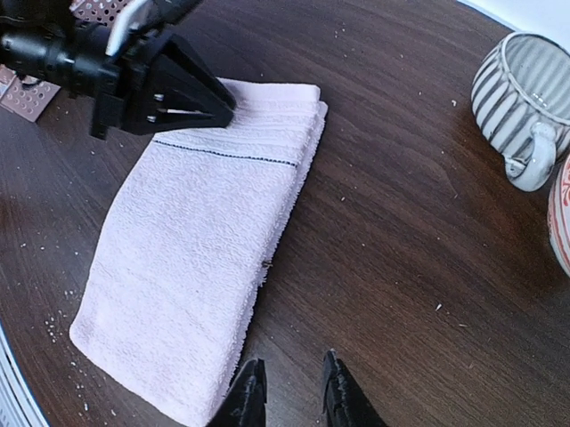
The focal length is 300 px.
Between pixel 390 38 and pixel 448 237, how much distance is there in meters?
0.204

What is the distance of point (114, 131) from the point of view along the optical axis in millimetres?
295

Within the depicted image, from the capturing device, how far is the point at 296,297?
0.209m

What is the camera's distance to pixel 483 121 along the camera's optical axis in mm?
189

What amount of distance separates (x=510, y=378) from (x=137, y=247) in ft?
1.049

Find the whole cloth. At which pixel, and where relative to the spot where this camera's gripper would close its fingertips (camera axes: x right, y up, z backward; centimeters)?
(196, 241), offset (-7.4, 3.1, -13.5)

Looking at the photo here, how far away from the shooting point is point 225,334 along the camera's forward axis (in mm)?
201

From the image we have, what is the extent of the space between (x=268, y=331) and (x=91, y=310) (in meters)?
0.167

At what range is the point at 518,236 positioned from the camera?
0.187 metres

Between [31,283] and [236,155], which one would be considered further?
[31,283]

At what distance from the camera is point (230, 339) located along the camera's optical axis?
20.0cm

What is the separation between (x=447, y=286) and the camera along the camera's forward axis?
190mm

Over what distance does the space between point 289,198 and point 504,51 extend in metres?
0.193

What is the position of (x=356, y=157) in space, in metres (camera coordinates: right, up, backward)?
(0.053, 0.043, -0.230)

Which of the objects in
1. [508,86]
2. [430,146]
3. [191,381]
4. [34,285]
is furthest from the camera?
[34,285]

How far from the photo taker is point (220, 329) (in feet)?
0.666

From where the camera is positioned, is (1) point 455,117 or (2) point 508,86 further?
(1) point 455,117

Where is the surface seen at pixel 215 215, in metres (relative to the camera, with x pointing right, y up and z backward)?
(-0.057, -0.003, -0.229)
